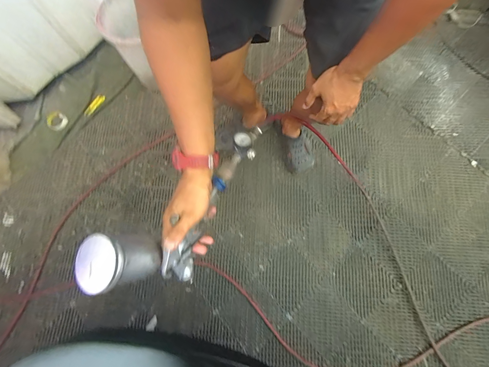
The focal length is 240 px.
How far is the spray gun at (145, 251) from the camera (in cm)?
45.7
